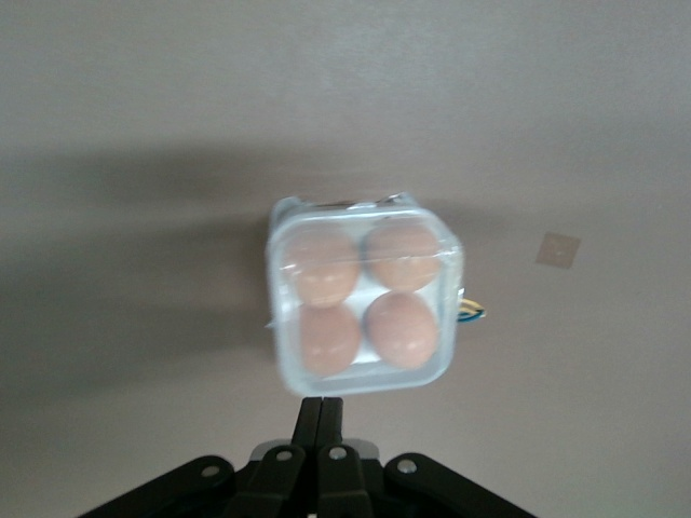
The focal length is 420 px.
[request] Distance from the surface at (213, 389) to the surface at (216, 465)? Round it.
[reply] 19 centimeters
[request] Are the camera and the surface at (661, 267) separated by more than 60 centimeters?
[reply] no
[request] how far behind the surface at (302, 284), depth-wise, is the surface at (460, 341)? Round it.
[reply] 9 centimeters
